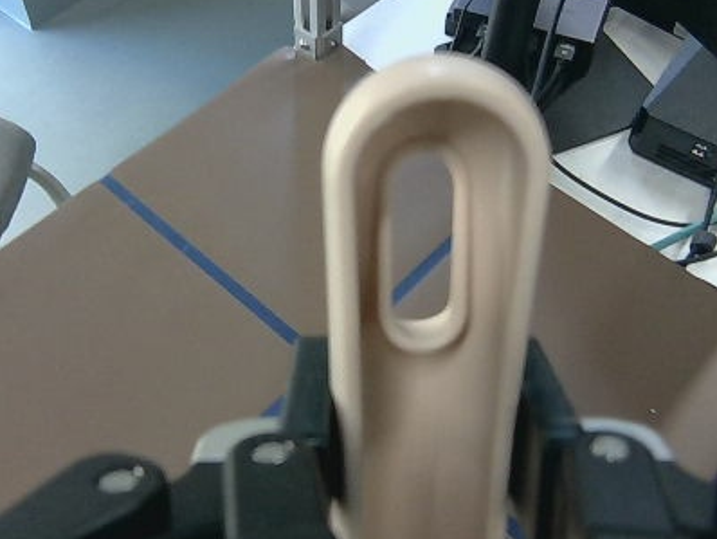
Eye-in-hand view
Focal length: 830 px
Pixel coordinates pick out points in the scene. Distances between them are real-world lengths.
the point at (177,518) to the point at (89,24) straight line: 225.6 centimeters
the point at (89,24) camera depth: 214.9 centimeters
Euclidean the point at (335,525)–the point at (60,447): 43.3 centimeters
